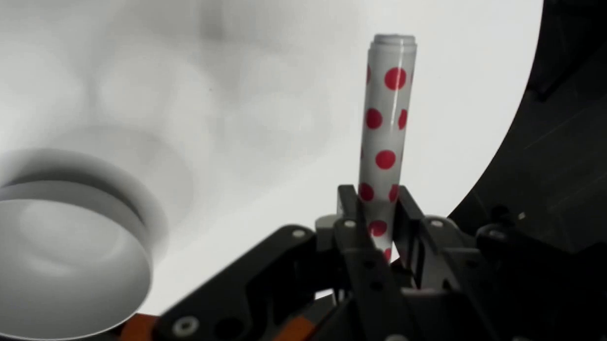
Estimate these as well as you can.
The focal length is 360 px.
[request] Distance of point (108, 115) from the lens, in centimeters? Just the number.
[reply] 31.6
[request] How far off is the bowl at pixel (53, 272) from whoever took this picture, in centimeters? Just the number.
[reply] 37.5
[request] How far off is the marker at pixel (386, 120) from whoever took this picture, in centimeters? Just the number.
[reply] 13.3
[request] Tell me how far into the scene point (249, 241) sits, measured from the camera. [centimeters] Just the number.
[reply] 42.7
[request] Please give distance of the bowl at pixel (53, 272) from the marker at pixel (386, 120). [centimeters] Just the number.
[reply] 39.7
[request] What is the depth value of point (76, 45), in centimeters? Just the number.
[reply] 28.2
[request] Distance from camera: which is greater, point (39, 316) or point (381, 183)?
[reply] point (39, 316)
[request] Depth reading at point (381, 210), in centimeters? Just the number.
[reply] 14.7
